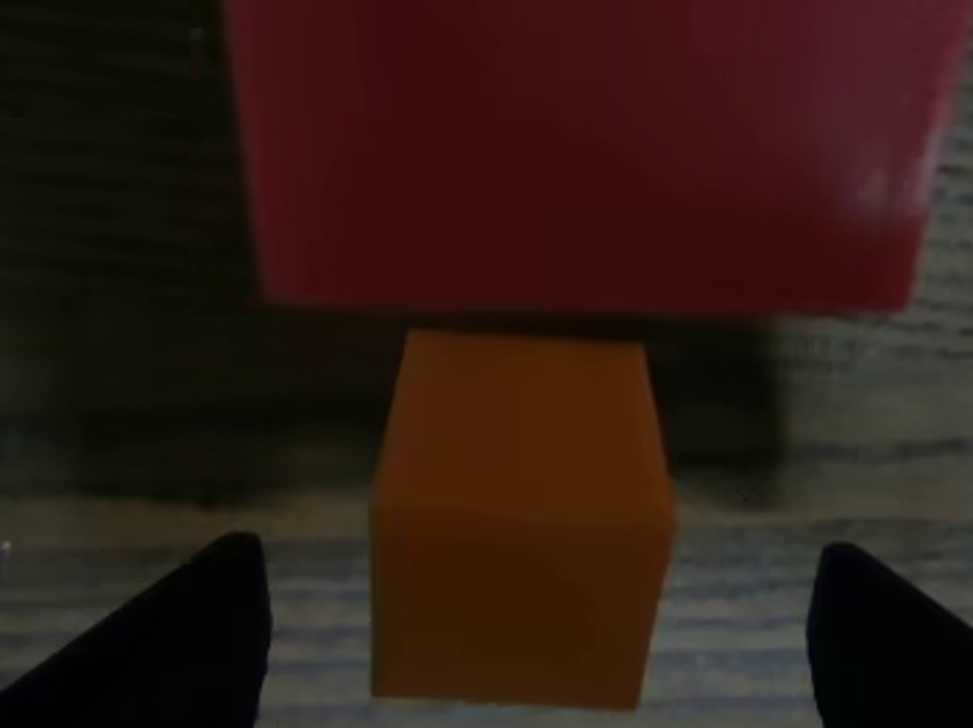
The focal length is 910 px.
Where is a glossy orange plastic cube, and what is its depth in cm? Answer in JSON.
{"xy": [525, 509], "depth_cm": 7.3}
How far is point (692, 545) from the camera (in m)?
0.111
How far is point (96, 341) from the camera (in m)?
0.097
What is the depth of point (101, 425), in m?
0.102
